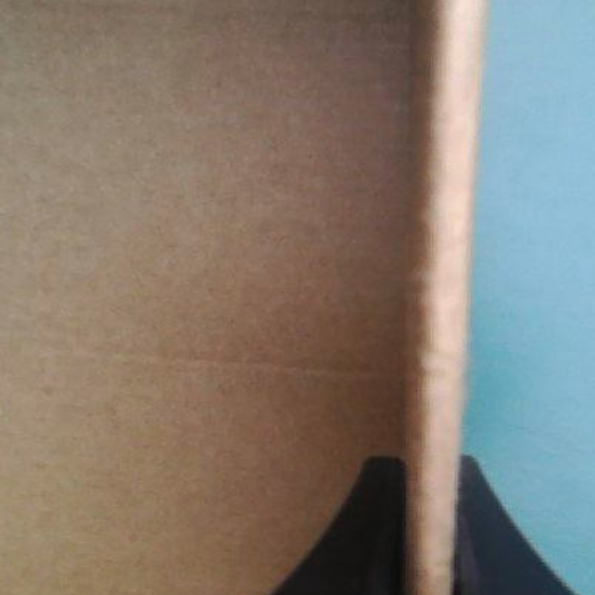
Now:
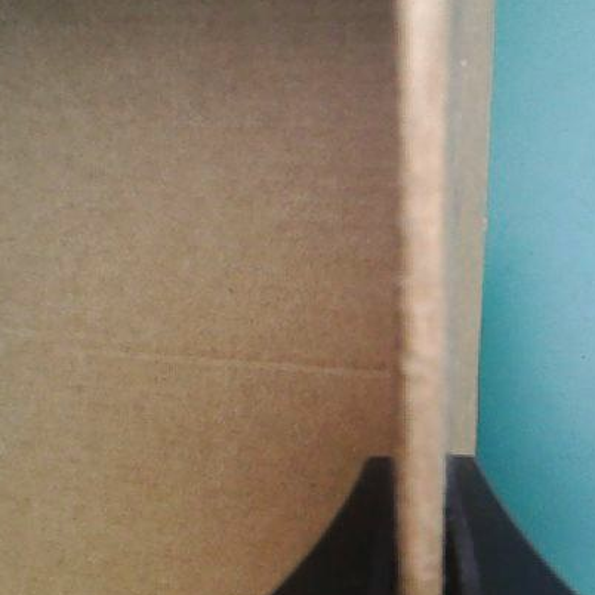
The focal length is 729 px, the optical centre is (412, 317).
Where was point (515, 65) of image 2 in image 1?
out of view
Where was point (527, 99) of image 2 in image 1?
out of view
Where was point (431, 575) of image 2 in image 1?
moved
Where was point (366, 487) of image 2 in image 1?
on the gripper
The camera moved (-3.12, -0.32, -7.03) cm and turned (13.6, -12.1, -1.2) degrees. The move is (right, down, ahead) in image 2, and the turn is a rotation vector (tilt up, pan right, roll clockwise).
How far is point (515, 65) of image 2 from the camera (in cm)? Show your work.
Match in image 1: out of view, so can't triangulate
Depth by eye ≈ 30.7 cm
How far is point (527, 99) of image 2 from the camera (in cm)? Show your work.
Match in image 1: out of view, so can't triangulate
Depth by eye ≈ 30.4 cm
